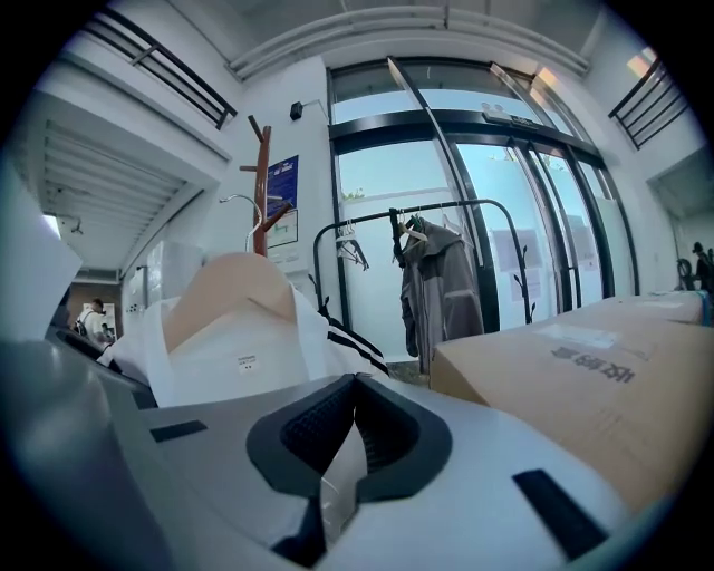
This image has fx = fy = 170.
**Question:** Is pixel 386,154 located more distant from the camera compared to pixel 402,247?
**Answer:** yep

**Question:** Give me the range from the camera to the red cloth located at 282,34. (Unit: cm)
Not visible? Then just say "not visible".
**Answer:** not visible

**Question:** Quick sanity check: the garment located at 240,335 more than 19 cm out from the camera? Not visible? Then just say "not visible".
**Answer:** nope

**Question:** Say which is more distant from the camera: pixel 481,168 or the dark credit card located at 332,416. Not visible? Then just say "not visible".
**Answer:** not visible

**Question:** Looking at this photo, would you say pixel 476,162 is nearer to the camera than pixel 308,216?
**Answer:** nope

